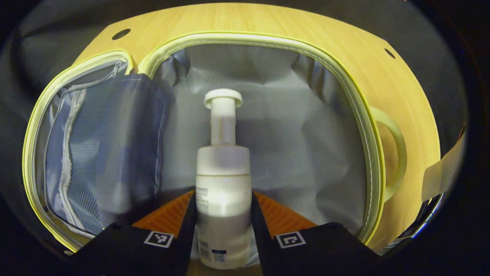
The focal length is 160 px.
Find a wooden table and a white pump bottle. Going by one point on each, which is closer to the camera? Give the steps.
Wooden table: pixel (255, 21), depth ≈ 29.6 cm
White pump bottle: pixel (223, 192), depth ≈ 10.5 cm
Comparison: 10.5 < 29.6
Answer: white pump bottle
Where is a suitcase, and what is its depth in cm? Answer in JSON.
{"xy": [358, 107], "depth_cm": 11.9}
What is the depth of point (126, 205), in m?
0.092
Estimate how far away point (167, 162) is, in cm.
15.8
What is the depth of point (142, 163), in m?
0.121
